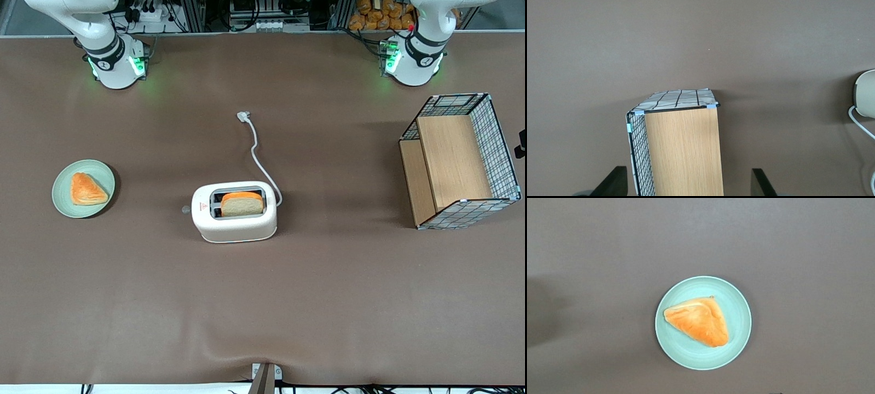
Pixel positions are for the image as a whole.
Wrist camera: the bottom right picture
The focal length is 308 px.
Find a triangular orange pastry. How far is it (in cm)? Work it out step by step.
Position in the image: (697, 320)
Endpoints: (688, 299), (703, 344)
Size in pixels = sqrt((703 - 688)**2 + (344 - 299)**2) = 47 px
Physical size ~ 9.5 cm
Depth = focal length * physical size / size in pixels = 308 * 9.5 / 47 = 62.3 cm
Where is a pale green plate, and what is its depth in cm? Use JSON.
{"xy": [739, 317], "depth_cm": 65.2}
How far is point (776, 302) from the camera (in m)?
0.661
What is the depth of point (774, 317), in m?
0.664
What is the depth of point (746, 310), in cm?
64.7
